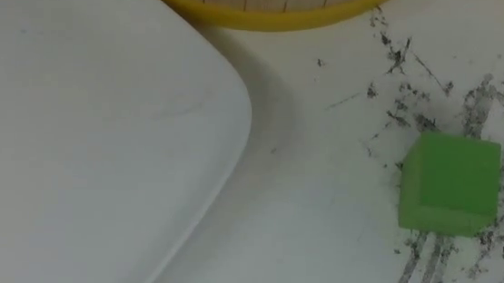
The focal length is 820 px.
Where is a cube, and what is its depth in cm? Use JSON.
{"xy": [452, 164], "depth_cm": 34.9}
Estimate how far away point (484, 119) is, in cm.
39.7
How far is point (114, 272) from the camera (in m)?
0.344
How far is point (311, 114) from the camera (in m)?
0.384
